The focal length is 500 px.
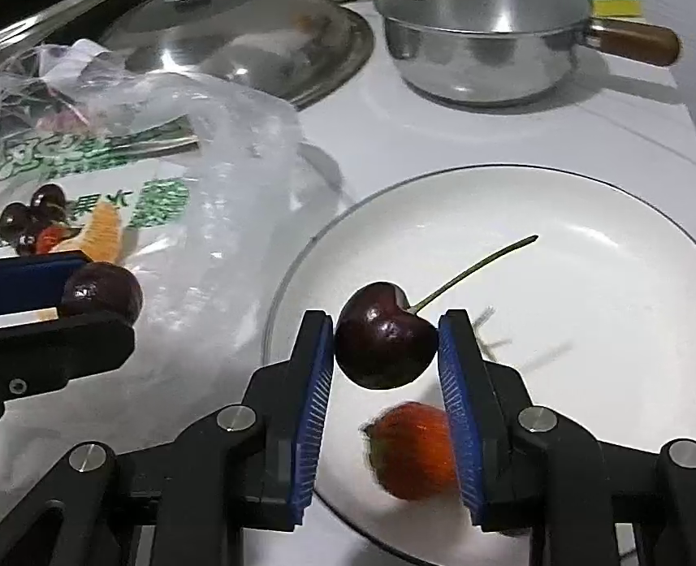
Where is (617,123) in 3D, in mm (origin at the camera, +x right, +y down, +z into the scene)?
(189, -106, 301)

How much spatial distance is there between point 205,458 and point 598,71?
41.1cm

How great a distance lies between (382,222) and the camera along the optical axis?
23.0 cm

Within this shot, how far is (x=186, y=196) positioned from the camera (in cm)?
30.6

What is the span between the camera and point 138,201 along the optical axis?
31.0 centimetres

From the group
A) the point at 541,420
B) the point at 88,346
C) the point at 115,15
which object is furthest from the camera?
the point at 115,15

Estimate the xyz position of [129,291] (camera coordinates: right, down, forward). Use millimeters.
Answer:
(-66, 5, 142)

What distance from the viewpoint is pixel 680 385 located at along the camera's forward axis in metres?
0.162

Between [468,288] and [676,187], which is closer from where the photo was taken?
[468,288]

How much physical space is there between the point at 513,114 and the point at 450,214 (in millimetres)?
139

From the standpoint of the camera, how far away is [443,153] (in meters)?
0.303

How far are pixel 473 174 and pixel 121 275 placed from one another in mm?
165

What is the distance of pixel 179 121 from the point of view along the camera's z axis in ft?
0.926

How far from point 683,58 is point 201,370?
26.14 inches

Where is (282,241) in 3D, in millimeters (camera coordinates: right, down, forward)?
(-33, -21, 252)

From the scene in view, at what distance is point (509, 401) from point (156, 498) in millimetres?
66

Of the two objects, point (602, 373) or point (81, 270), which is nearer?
point (81, 270)

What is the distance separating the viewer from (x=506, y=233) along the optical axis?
23.3cm

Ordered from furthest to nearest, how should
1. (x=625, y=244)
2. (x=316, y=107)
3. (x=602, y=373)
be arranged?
1. (x=316, y=107)
2. (x=625, y=244)
3. (x=602, y=373)

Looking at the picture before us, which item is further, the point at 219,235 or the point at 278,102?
the point at 278,102

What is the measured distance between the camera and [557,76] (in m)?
0.300

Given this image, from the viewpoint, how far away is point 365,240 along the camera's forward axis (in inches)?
8.95

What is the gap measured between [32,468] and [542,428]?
0.218m
